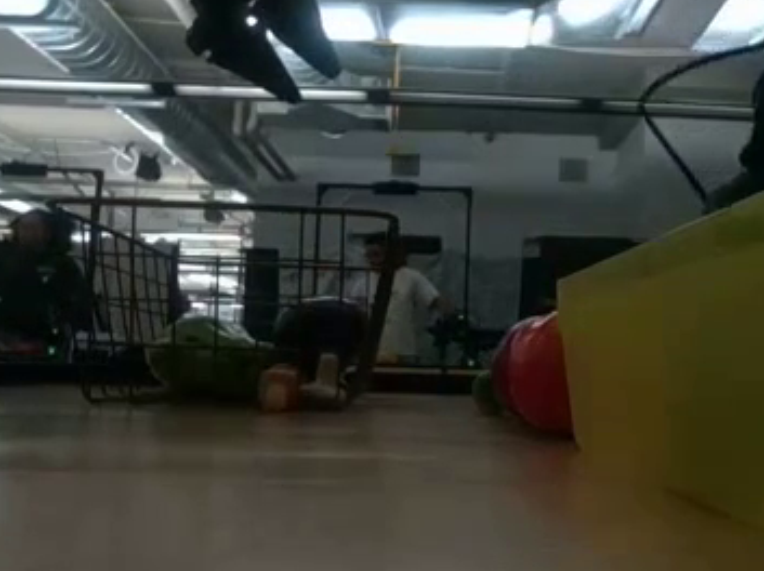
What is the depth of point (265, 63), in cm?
58.1
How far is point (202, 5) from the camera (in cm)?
52.1
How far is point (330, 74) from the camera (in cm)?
51.9
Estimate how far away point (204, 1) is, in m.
0.513
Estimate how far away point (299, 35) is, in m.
0.497
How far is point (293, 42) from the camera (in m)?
0.495
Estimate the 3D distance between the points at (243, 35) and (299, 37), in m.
0.105
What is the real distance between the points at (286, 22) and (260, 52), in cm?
10.2
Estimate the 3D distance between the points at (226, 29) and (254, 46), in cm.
2.5
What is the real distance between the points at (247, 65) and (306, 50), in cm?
9.6
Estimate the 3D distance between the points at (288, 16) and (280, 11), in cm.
0.9
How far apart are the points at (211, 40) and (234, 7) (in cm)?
4.3
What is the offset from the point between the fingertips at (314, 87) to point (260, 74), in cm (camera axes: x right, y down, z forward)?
-4.8, -1.6, 1.9
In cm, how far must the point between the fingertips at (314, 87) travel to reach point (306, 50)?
5.7
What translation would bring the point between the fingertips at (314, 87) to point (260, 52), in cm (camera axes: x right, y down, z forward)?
-4.9, -3.4, 2.1
